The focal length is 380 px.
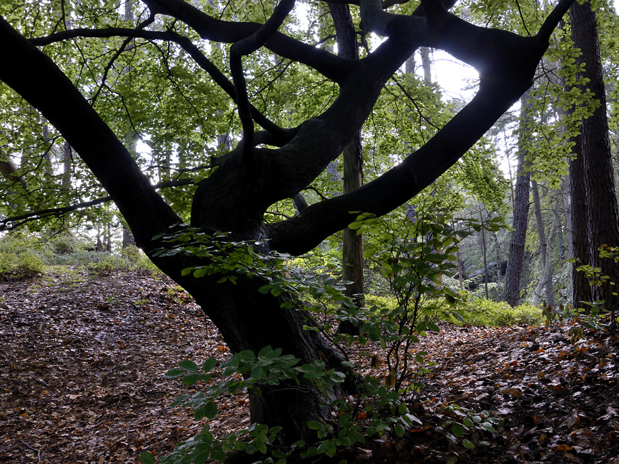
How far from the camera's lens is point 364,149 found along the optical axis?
795 centimetres

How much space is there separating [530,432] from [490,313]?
5949 mm

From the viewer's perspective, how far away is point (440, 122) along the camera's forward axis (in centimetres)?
659

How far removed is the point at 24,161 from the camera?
18.0ft

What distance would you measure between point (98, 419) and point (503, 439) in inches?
193

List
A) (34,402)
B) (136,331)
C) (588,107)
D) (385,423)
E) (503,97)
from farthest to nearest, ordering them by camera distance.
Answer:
(136,331) → (34,402) → (588,107) → (503,97) → (385,423)

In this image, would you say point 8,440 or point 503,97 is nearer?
point 503,97

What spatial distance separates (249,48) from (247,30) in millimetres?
1400

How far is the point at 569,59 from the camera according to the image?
13.3 ft

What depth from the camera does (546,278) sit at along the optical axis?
45.3 ft

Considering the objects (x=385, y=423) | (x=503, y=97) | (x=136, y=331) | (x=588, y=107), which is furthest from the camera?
(x=136, y=331)

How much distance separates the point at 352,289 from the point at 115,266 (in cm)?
825

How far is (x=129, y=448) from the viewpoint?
411 centimetres

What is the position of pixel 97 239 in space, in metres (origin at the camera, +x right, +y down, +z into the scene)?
(-8.15, 0.27, 14.66)

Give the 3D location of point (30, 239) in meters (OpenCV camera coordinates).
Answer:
(-4.73, 0.13, 6.48)

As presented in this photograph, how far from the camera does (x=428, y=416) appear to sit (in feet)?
8.55

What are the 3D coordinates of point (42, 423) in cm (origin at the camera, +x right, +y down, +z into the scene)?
(-343, 246, 491)

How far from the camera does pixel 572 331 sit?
350cm

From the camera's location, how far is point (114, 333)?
7.76 metres

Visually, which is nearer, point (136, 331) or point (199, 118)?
point (199, 118)

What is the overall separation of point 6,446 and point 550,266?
55.4ft

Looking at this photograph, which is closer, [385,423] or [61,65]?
[385,423]

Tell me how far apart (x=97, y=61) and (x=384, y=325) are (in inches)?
263
